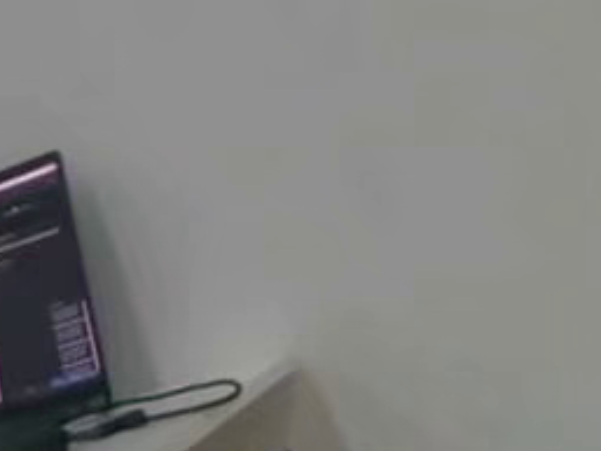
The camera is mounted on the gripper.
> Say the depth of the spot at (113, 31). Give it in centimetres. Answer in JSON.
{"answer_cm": 78.8}
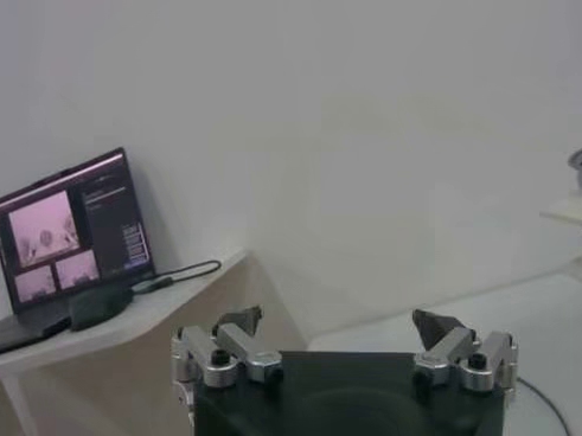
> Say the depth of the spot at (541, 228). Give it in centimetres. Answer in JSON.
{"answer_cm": 61.1}
